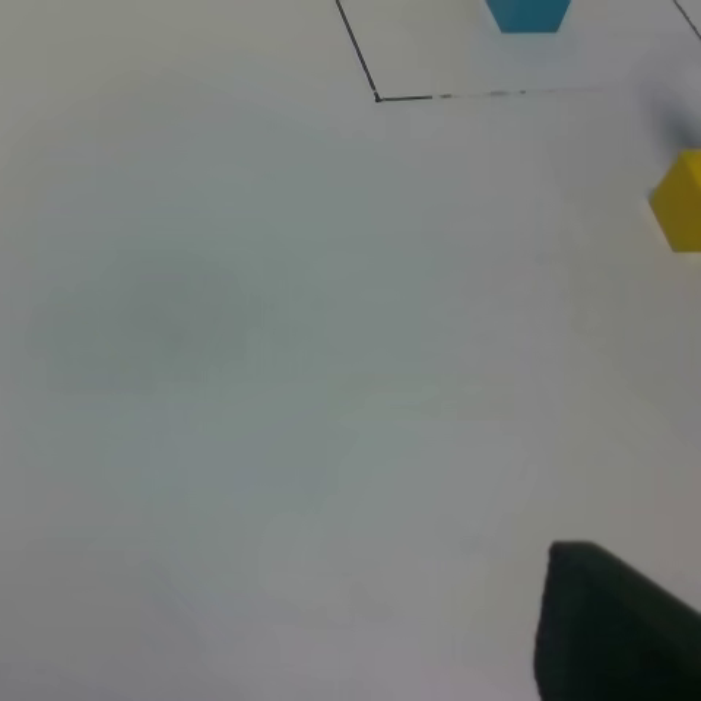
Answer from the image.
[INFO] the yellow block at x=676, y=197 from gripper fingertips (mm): 429
